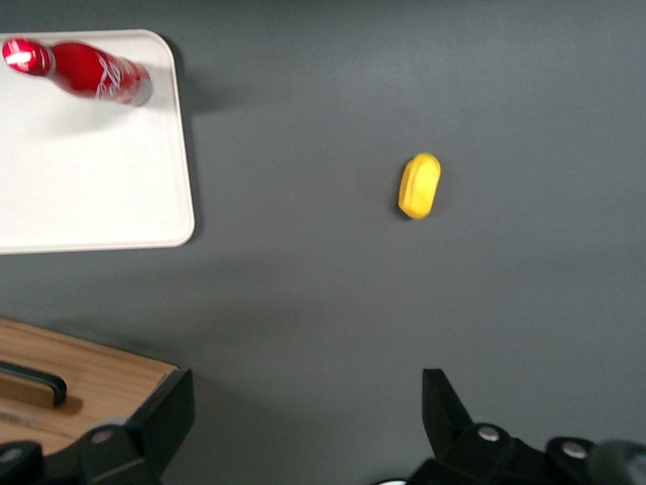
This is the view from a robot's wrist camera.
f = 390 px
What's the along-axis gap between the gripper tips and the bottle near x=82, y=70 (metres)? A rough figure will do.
0.22 metres
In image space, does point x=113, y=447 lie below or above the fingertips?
Below
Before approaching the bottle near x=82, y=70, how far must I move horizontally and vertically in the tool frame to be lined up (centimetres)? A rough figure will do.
Left by 22 centimetres / up by 18 centimetres
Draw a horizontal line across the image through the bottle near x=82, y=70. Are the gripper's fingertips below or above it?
Below
